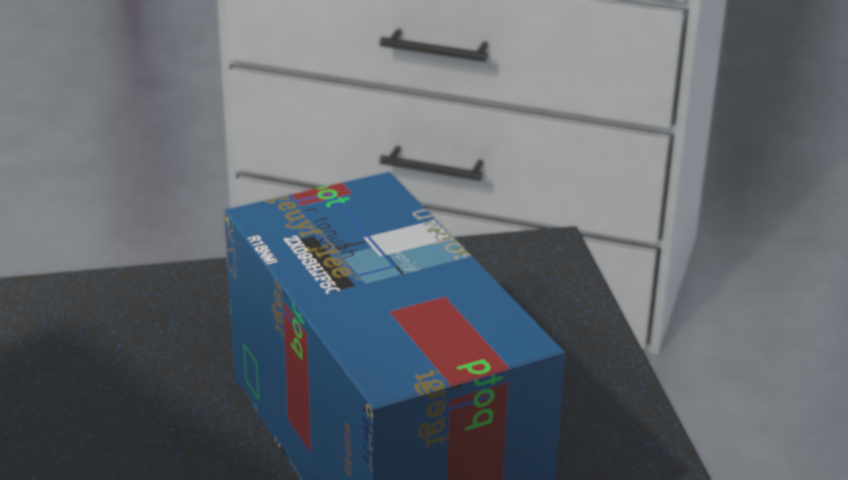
How much further away from here is the surface at 498,103 than the box seen at 385,342? Give it in inches.
=> 45.5 inches
I need to know if the surface at 414,342 is closer than 10 inches to the camera. Write 1 for yes and 0 for no.
=> 0
Depth comparison between the surface at 418,369 and the surface at 325,176: which is farther?
=> the surface at 325,176
I need to know: is the surface at 342,190 over 50 inches from the camera? Write 1 for yes and 0 for no.
=> 0
What's the range from the camera to the surface at 535,451? Give it in inches.
=> 19.6 inches
Estimate depth: the surface at 16,101. Give it in inches.
=> 88.8 inches
How much distance lies between the surface at 498,103 and the box seen at 385,342, point to point? Give it in inches.
=> 46.2 inches
